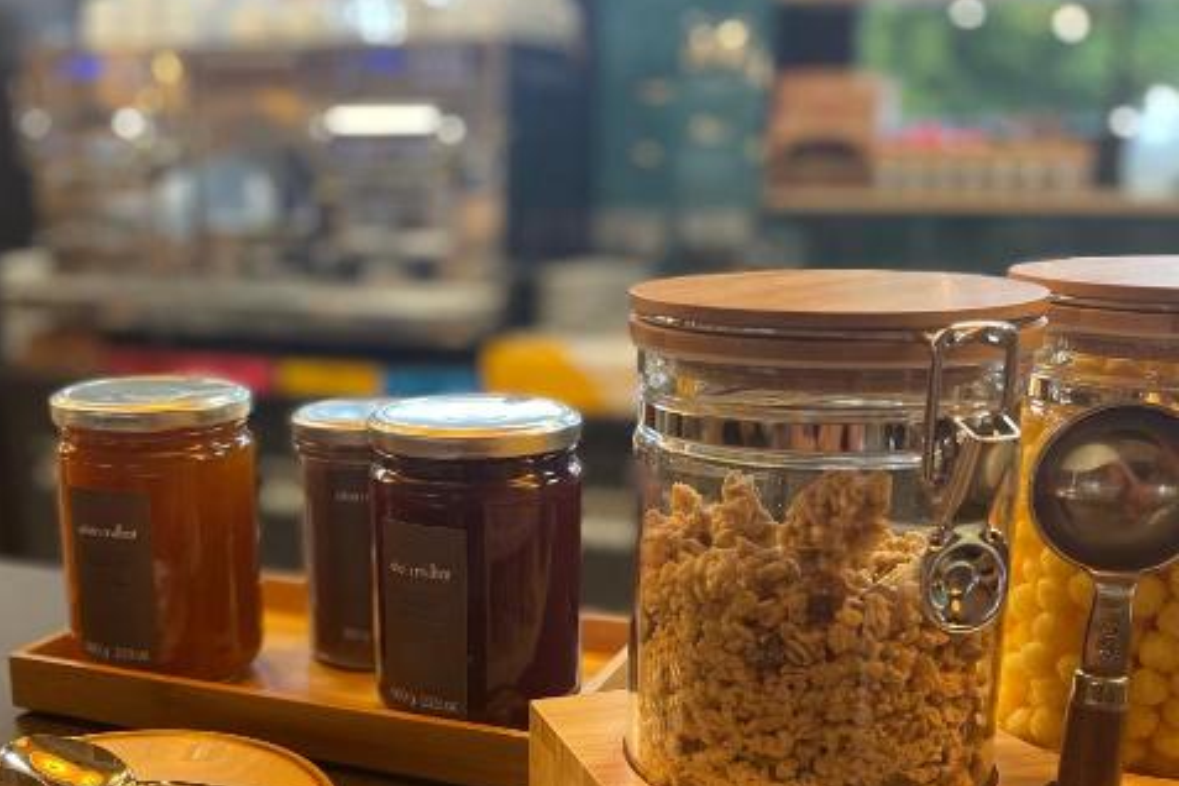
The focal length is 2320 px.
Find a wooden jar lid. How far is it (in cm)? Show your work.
Position in the image: (819, 305)
Edges: (631, 315), (1046, 295)
Size in pixels = sqrt((1046 - 631)^2 + (315 - 295)^2) = 415 px
Actual size ≈ 12.4 cm
Distance = focal length * actual size / size in pixels = 2320 * 12.4 / 415 = 69.3 cm
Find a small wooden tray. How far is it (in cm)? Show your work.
Position in the image: (300, 700)
Edges: (13, 680), (611, 685)
Size in pixels = sqrt((611 - 13)^2 + (685 - 680)^2) = 598 px
Actual size ≈ 24.5 cm
Distance = focal length * actual size / size in pixels = 2320 * 24.5 / 598 = 95.1 cm
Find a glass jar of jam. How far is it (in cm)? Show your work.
Position in the image: (475, 554)
Edges: (475, 394), (478, 720)
Size in pixels = sqrt((478 - 475)^2 + (720 - 394)^2) = 326 px
Actual size ≈ 12.3 cm
Distance = focal length * actual size / size in pixels = 2320 * 12.3 / 326 = 87.5 cm
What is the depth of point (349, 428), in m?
0.96
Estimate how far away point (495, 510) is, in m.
0.86
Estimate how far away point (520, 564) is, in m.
0.87
